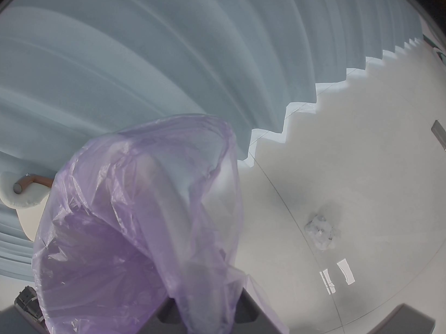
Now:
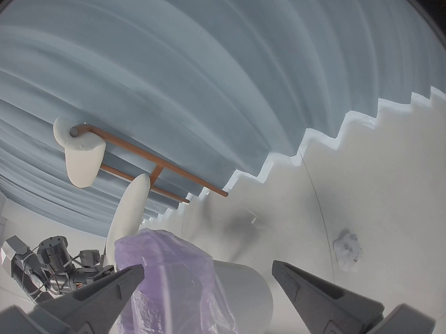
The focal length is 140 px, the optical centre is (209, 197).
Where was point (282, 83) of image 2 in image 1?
[220, 91]
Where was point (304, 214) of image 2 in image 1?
[270, 210]
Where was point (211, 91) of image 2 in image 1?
[151, 113]
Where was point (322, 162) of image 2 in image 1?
[273, 157]
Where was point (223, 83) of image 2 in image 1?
[162, 103]
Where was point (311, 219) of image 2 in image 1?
[277, 213]
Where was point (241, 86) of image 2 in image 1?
[181, 104]
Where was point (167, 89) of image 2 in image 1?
[105, 121]
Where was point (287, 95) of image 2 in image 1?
[227, 102]
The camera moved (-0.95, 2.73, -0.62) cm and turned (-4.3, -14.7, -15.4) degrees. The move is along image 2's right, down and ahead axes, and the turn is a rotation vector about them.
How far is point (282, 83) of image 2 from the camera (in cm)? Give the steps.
Match in image 1: (220, 91)
Lens distortion: too large to triangulate
Estimated depth: about 34.0 cm
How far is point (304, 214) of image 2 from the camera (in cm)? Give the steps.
Match in image 1: (270, 210)
Lens distortion: too large to triangulate
Estimated depth: about 44.2 cm
